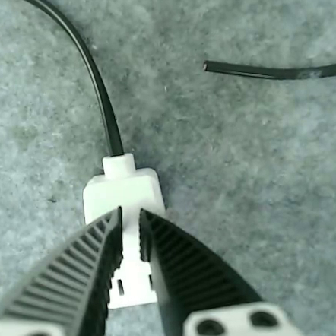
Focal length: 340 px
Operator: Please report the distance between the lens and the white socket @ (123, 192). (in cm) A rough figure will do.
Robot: 12 cm.
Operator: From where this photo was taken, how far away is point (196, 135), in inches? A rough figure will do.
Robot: 5 in.
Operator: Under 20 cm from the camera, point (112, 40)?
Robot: Yes.
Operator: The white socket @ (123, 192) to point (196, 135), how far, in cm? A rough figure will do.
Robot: 3 cm.
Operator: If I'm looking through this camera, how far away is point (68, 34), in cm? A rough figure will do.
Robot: 11 cm.
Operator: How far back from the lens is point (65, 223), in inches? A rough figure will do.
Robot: 5 in.
